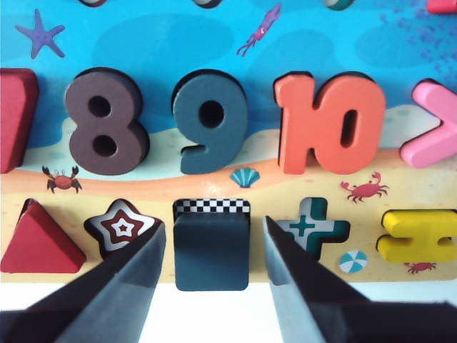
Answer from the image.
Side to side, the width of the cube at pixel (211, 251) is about 0.03 metres.
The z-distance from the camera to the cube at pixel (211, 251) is 0.14 metres.
